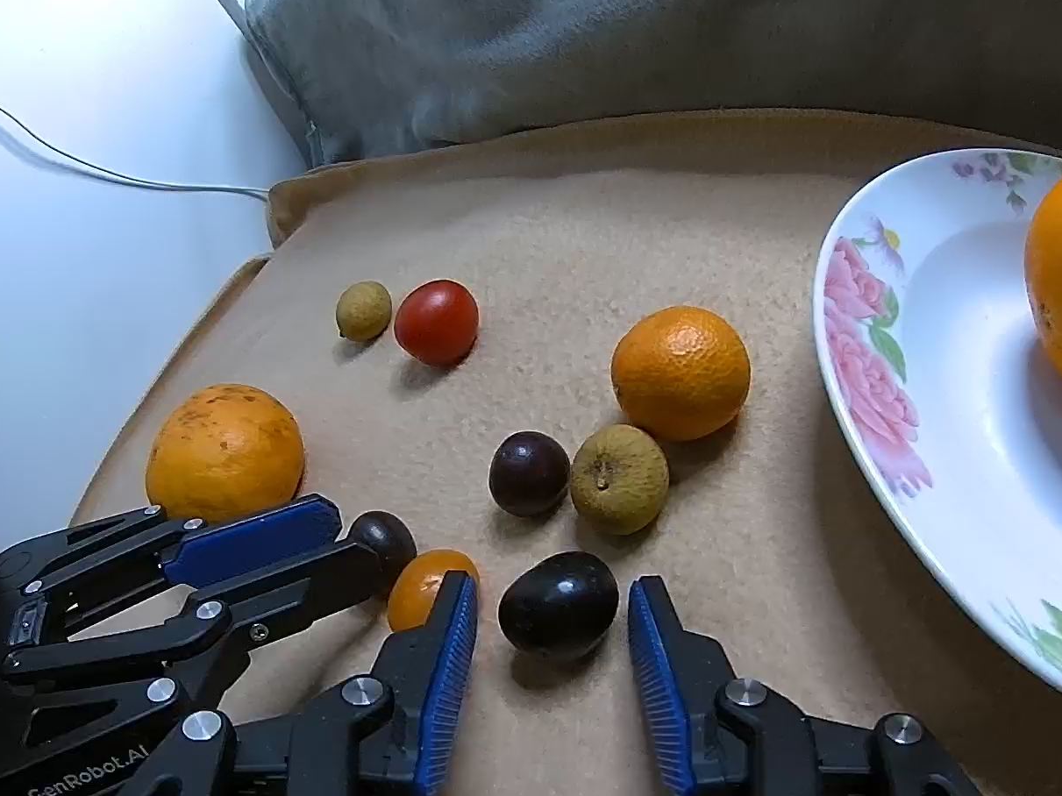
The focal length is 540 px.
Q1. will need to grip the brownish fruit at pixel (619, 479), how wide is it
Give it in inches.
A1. 1.0 inches.

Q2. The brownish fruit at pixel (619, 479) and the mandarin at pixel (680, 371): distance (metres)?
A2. 0.029 metres.

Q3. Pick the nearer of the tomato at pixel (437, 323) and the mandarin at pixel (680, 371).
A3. The mandarin.

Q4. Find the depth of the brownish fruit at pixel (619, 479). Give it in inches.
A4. 4.9 inches.

